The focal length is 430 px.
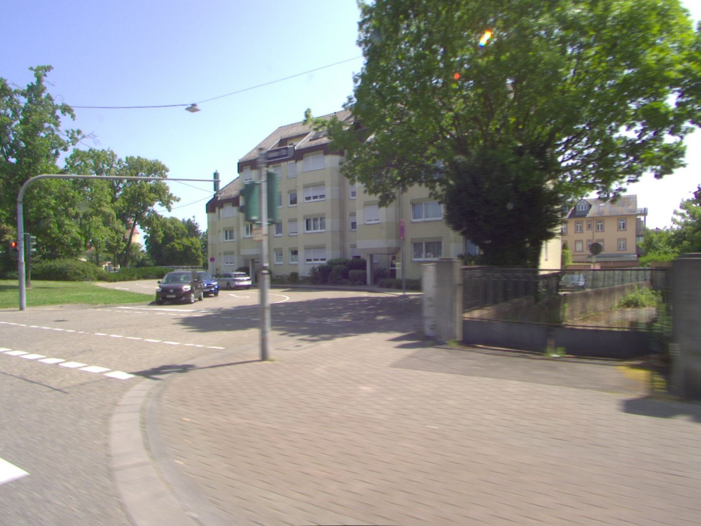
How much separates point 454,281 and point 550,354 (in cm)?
201

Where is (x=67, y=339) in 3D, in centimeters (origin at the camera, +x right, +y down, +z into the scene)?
(-664, 171, 1003)

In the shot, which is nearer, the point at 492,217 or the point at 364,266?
the point at 492,217

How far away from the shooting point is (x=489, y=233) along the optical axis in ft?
46.6

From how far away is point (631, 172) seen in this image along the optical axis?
16087mm

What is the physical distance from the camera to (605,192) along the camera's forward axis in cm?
1635

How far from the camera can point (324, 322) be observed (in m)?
12.5

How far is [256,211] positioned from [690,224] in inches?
1936

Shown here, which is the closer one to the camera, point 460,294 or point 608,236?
point 460,294

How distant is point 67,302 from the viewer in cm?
2076

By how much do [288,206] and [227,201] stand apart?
1110cm

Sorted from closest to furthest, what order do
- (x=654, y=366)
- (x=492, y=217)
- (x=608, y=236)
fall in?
1. (x=654, y=366)
2. (x=492, y=217)
3. (x=608, y=236)

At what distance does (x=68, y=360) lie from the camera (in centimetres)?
758

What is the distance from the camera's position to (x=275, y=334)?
10277mm

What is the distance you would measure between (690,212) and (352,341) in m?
49.1

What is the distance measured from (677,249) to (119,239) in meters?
65.0

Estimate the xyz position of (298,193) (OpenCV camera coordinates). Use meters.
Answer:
(-4.88, -6.20, 40.31)

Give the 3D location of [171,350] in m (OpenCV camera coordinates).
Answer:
(-3.51, 1.65, 8.36)

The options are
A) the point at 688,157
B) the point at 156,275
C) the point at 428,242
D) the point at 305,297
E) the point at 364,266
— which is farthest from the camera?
the point at 156,275

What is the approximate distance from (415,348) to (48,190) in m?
34.2

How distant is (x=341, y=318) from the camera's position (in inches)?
534

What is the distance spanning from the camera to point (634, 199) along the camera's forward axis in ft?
259

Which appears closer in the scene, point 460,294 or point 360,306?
point 460,294
